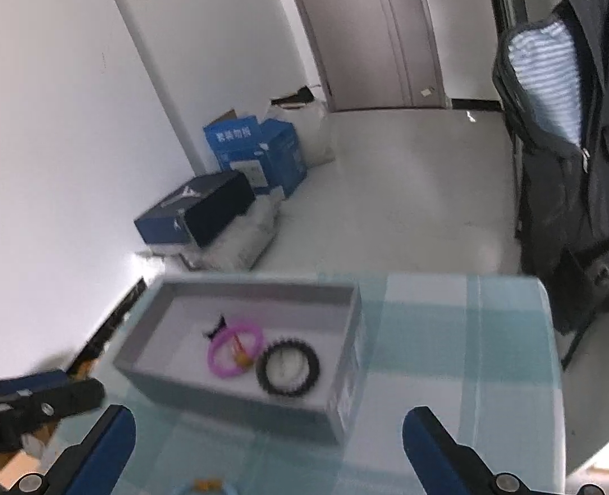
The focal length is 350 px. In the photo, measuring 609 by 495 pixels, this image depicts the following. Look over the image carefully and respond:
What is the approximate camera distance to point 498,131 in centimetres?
164.6

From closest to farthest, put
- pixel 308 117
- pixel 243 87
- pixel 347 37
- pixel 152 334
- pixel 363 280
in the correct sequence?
pixel 152 334, pixel 363 280, pixel 308 117, pixel 243 87, pixel 347 37

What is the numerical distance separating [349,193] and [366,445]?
1.224 m

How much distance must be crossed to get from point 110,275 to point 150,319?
0.879 metres

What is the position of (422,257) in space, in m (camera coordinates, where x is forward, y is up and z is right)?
(0.972, -0.021, 0.346)

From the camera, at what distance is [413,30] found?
183.0 cm

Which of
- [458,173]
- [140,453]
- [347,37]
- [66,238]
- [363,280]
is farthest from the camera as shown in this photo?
[347,37]

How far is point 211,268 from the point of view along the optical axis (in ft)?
3.504

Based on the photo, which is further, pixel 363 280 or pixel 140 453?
pixel 363 280

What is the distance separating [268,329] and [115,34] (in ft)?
4.023

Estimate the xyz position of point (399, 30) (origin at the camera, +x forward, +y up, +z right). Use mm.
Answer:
(1870, 1431, 637)

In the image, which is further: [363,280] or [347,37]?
[347,37]

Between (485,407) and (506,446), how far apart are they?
33 millimetres

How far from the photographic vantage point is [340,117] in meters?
2.266

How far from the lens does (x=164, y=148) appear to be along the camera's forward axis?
1196 mm

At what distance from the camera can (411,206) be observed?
3.937 feet

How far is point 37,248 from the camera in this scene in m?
0.777

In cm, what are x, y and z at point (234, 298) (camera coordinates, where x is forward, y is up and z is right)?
(28.8, -4.3, -6.0)

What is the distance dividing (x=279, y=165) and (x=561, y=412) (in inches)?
51.99

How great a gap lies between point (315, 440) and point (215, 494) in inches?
3.27

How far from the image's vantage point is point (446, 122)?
1.860m

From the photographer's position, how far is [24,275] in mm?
737

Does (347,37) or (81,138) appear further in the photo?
(347,37)
